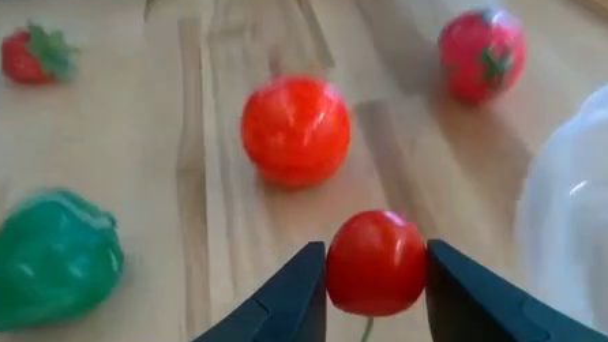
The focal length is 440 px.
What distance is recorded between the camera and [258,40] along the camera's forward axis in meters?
0.334

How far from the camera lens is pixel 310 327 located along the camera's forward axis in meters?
0.075

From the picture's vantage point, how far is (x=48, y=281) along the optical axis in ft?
0.554

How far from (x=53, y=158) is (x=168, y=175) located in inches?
2.81

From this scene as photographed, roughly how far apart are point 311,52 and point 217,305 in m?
0.196

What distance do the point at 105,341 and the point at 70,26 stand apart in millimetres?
284

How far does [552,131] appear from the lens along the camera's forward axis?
0.244 meters

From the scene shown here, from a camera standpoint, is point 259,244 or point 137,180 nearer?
point 259,244

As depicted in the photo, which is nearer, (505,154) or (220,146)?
(505,154)

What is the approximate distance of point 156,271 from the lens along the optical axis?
0.667 ft

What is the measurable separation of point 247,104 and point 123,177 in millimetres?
84

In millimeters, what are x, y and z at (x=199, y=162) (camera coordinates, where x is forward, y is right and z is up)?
(249, -57, 4)

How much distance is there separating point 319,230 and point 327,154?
0.037 metres

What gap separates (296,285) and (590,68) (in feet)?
0.966

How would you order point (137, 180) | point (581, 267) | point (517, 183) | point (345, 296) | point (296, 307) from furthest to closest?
1. point (137, 180)
2. point (517, 183)
3. point (581, 267)
4. point (345, 296)
5. point (296, 307)

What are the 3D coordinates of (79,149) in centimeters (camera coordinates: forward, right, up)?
(26.5, -12.9, 1.2)

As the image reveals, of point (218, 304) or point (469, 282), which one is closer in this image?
point (469, 282)

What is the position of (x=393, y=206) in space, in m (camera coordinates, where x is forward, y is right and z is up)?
(0.217, 0.045, -0.018)

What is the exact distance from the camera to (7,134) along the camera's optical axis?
28.1 cm

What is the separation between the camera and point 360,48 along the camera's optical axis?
1.042 ft

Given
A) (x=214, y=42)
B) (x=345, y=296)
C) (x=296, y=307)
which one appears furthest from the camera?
(x=214, y=42)

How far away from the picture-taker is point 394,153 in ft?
0.795

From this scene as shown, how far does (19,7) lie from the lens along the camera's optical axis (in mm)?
400
